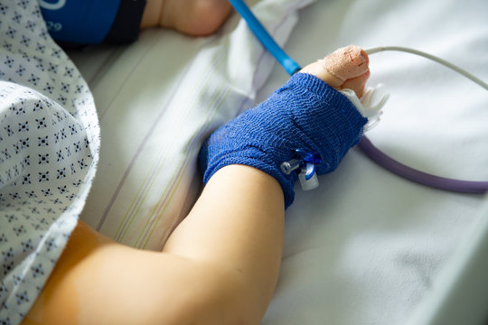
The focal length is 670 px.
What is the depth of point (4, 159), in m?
0.321
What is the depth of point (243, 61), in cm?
42.8
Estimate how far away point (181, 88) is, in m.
0.413
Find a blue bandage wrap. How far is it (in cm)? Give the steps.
Location: (287, 131)
Opposite edges: (199, 158), (358, 111)
Apparent size = √((358 - 199)² + (158 - 111)²) = 166 px
Physical size ≈ 9.0 cm
Distance = focal length · physical size / apparent size = 670 · 9.0 / 166 = 36.3 cm
